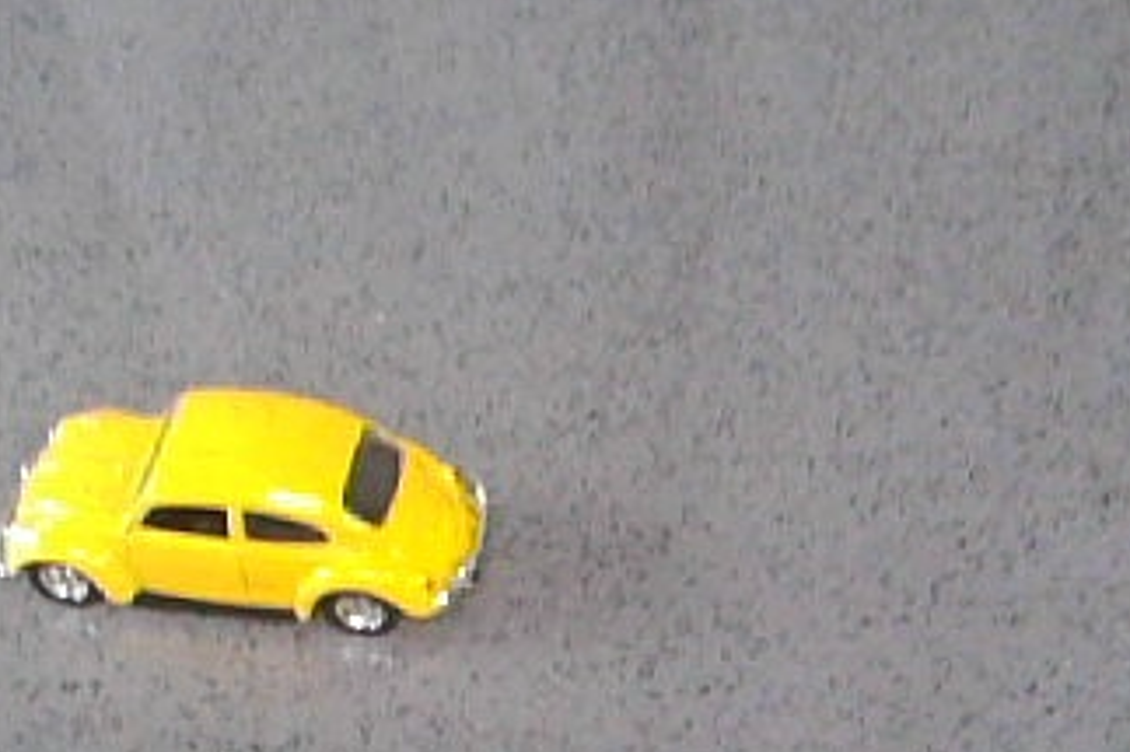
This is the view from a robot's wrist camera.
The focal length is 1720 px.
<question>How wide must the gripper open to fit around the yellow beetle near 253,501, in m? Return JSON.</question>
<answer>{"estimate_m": 0.047}</answer>
